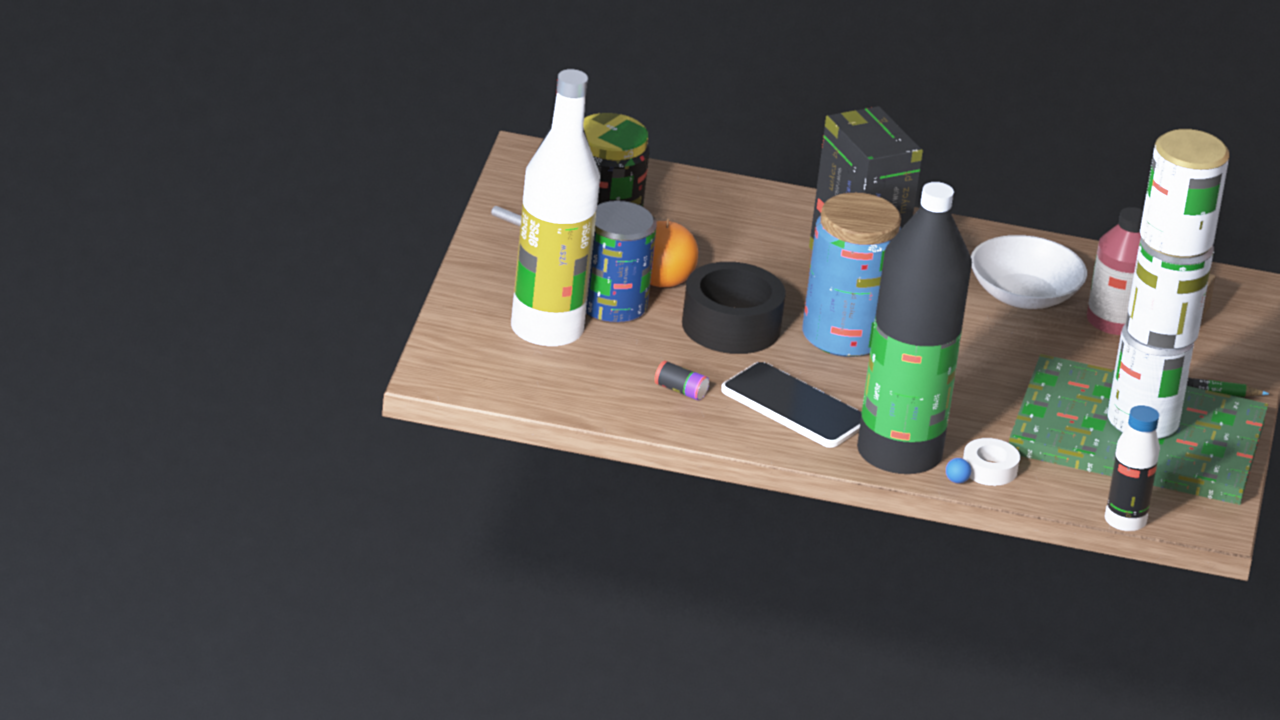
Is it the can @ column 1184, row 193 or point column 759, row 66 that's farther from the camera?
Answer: Point column 759, row 66.
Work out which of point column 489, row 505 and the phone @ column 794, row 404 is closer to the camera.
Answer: The phone @ column 794, row 404.
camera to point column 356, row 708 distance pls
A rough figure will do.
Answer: ~20 feet.
